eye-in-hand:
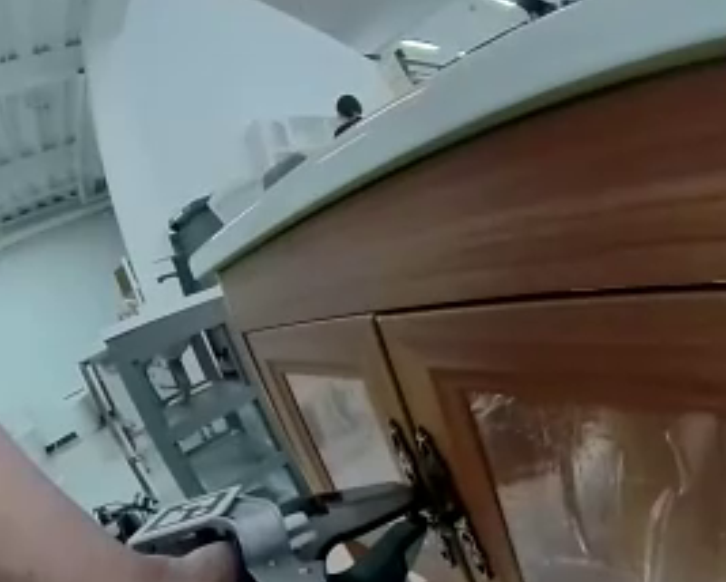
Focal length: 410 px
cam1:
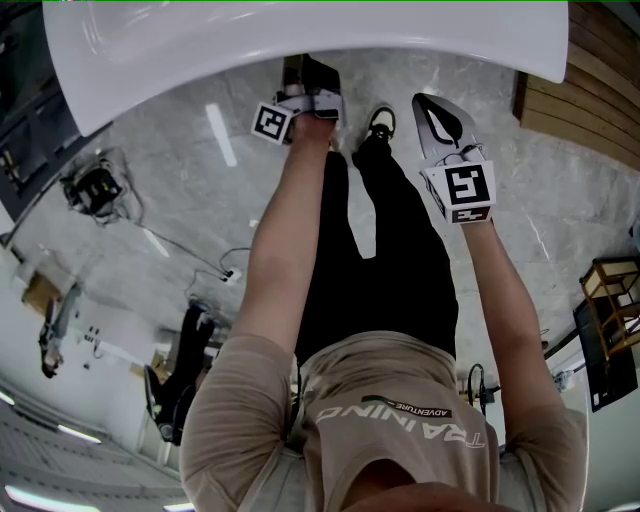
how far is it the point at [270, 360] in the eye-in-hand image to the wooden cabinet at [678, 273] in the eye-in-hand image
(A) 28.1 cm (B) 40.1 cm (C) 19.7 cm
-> B
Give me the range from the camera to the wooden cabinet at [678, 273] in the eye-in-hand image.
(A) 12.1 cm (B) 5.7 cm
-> A
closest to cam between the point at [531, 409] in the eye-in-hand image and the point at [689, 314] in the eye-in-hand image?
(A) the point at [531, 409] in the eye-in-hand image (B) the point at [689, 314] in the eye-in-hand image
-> B
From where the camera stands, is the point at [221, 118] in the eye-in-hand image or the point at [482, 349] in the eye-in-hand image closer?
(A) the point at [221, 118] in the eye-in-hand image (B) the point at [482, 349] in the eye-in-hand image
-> B
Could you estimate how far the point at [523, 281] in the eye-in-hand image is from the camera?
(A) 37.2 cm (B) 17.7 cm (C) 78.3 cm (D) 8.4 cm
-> B
